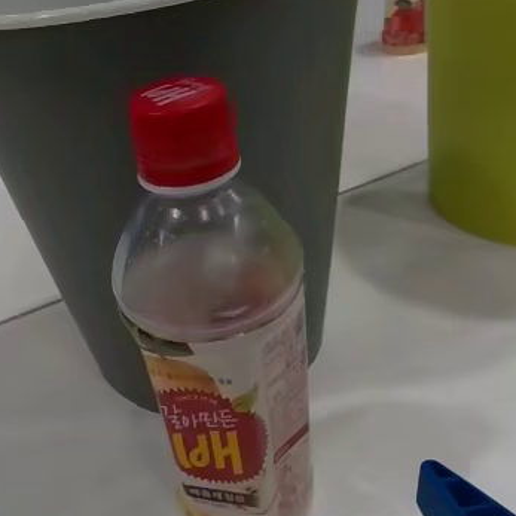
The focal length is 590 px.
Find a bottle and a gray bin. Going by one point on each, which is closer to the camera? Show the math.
Bottle: pixel (216, 345), depth ~ 18.8 cm
Gray bin: pixel (45, 136), depth ~ 22.8 cm
Depths: 18.8 < 22.8
Answer: bottle
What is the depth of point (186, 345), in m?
0.189
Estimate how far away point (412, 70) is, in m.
0.705
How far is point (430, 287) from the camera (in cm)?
40.4
